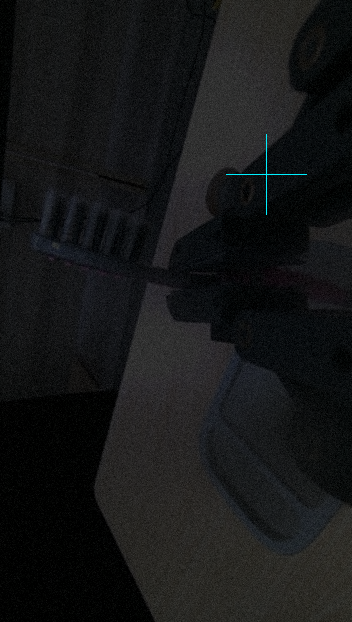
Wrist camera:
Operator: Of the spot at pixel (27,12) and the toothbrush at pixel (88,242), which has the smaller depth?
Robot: The toothbrush at pixel (88,242) is nearer the lens.
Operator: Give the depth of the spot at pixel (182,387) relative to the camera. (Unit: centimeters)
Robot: Approximately 38.5 cm.
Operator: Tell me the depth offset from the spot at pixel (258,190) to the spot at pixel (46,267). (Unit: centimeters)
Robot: Around 133.8 cm deeper.
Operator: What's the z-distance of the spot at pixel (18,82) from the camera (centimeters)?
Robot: Estimated at 107.9 cm.
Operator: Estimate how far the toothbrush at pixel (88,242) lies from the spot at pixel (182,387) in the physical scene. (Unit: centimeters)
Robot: Roughly 31.7 cm.
